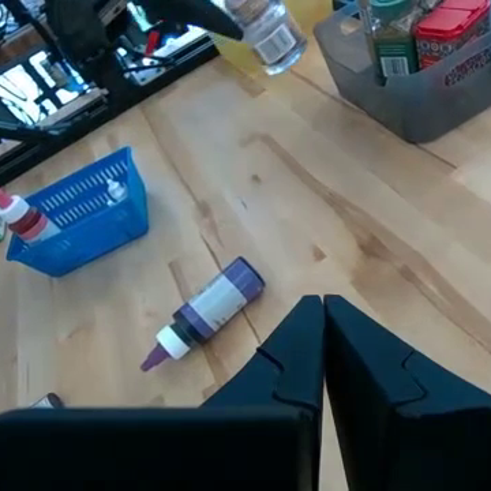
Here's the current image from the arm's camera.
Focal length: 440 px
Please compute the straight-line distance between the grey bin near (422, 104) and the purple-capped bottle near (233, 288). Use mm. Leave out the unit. 235
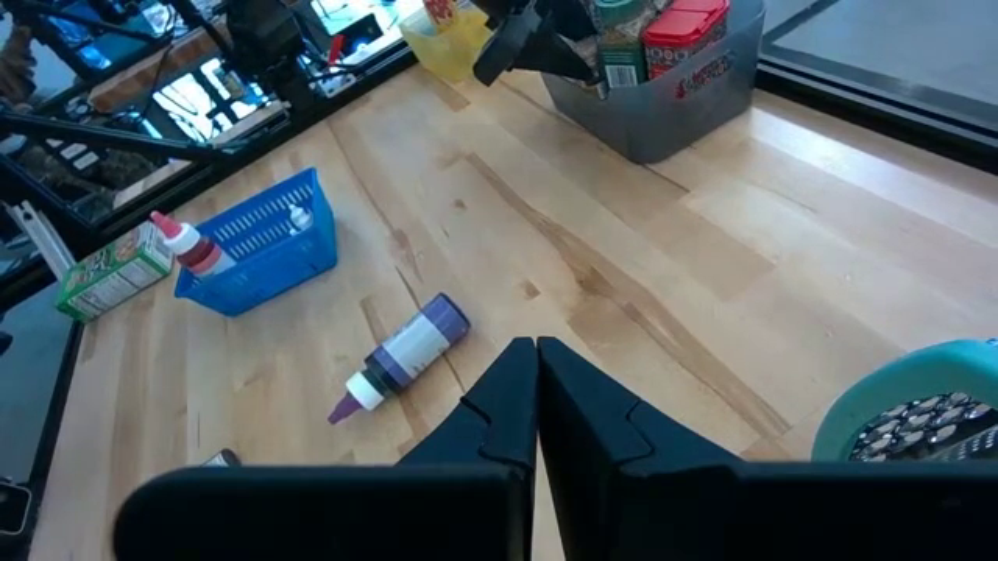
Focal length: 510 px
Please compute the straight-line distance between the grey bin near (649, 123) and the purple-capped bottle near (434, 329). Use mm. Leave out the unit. 235
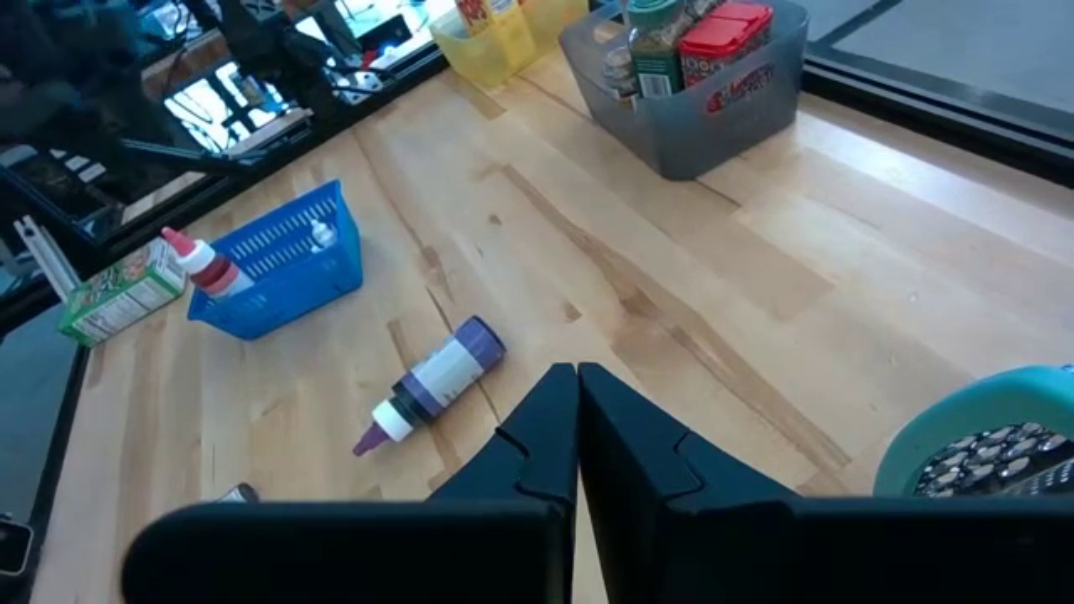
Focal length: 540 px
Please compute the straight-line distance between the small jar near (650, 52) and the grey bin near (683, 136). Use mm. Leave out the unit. 85
